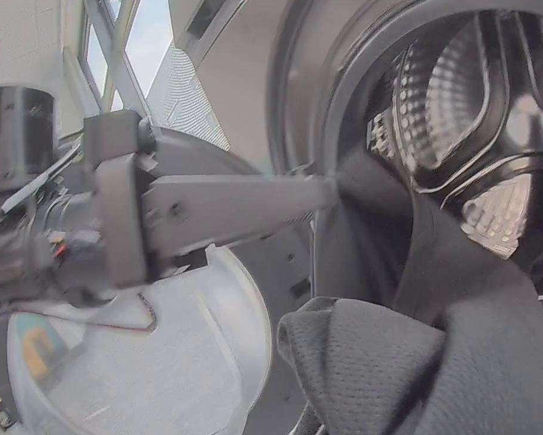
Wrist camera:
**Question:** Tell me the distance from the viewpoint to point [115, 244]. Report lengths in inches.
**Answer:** About 4.7 inches.

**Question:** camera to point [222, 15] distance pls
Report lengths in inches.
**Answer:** Depth: 12.0 inches.

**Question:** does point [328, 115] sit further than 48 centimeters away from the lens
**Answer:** no

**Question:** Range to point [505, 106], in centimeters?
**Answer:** Depth: 34.2 centimeters.

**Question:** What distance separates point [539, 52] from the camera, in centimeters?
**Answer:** Maybe 28.0 centimeters.

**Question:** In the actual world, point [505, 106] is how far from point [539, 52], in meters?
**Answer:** Roughly 0.092 meters.

